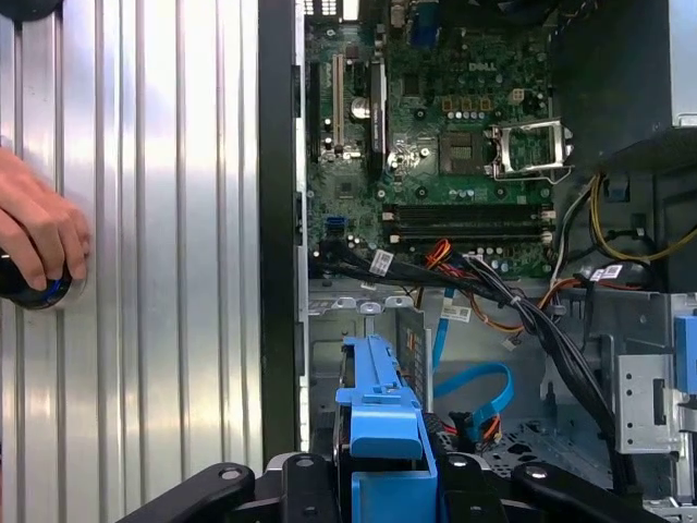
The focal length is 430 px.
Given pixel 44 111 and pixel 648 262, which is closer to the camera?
pixel 648 262

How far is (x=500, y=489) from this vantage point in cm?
11.2

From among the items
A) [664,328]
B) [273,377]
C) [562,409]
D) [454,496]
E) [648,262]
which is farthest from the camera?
[562,409]

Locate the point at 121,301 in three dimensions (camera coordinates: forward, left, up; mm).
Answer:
(424, 222, -35)

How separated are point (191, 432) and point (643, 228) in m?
0.487

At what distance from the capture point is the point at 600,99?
34.4cm

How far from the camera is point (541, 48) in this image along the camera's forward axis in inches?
16.24

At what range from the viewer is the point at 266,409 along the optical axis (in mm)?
248

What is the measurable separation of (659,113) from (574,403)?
0.231 metres

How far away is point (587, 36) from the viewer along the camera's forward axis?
14.15 inches

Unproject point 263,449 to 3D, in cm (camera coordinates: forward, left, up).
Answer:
(24.8, 4.8, -10.6)

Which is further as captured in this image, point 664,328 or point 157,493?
point 157,493

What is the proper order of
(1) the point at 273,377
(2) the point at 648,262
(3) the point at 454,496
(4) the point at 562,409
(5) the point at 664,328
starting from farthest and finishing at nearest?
(4) the point at 562,409
(2) the point at 648,262
(5) the point at 664,328
(1) the point at 273,377
(3) the point at 454,496

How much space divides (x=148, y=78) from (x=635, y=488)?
0.517 m

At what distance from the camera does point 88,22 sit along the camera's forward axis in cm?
42.7

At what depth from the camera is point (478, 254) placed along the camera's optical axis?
0.396m

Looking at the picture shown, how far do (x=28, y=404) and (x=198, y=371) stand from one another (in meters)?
0.171

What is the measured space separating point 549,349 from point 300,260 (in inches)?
8.19

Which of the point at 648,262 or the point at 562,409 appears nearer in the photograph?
the point at 648,262

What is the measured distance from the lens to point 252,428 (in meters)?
0.426

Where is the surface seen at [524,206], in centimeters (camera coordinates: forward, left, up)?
(40.3, -16.7, 5.6)

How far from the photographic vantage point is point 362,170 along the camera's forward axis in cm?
40.8

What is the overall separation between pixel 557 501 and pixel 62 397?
0.466m
